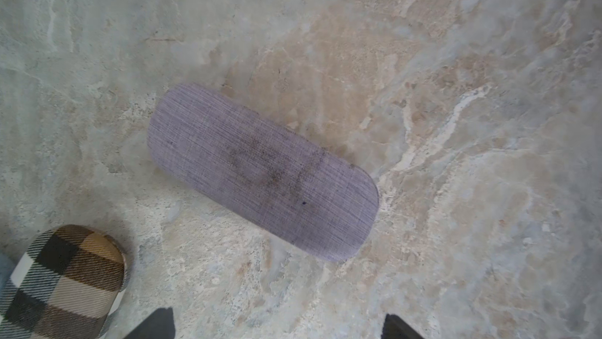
Getting the TCP in line with the tan plaid case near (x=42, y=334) takes 0.139 metres left and 0.051 metres down.
The fingertips would draw even with the tan plaid case after a forward move of 0.025 metres.
